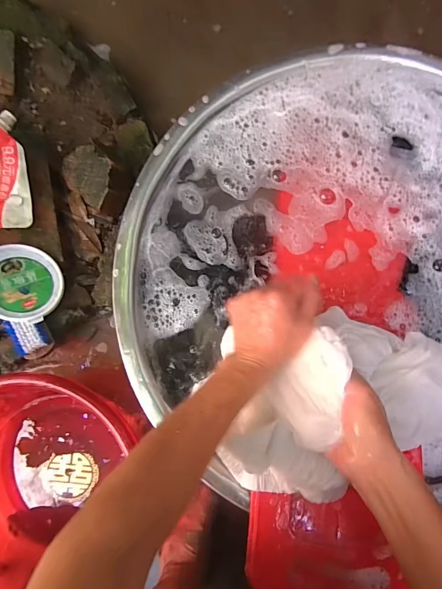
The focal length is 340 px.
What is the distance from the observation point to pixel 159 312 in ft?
1.53

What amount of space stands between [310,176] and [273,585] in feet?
1.68

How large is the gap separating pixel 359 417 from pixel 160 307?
0.953 feet

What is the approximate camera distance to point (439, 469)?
15.54 inches

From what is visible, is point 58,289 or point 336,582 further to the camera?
point 58,289

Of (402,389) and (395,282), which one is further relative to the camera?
(395,282)

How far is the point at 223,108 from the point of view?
508 mm

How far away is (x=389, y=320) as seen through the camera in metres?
0.44

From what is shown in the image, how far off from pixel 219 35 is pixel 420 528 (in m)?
0.84

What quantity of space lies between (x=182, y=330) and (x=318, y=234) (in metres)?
0.23

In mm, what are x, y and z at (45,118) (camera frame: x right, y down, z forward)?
(-316, -310, 692)

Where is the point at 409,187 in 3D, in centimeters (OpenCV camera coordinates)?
(26.0, -14.1, 47.1)

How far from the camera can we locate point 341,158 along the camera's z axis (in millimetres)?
484

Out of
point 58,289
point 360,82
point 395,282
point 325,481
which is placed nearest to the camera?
point 325,481

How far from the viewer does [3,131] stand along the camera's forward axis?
1.929ft

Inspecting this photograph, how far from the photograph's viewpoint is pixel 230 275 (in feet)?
1.51

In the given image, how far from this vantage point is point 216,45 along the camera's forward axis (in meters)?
0.72

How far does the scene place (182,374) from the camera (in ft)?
1.43

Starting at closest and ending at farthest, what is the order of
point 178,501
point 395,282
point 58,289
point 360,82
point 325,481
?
point 178,501, point 325,481, point 395,282, point 360,82, point 58,289

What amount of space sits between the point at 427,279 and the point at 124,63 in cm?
68.3

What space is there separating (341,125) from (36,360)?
61.0 centimetres

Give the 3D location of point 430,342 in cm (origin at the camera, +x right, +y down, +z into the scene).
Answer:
(24.7, 5.8, 37.7)
